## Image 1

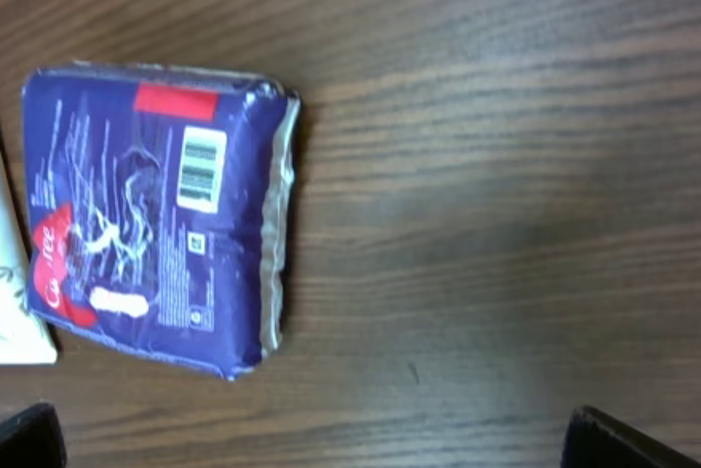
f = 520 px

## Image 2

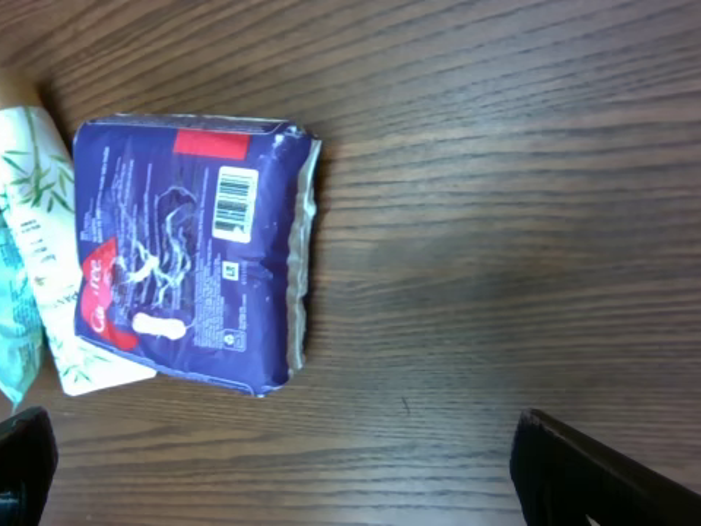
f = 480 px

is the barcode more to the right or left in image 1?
Left
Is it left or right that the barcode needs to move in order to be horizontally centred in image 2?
Right
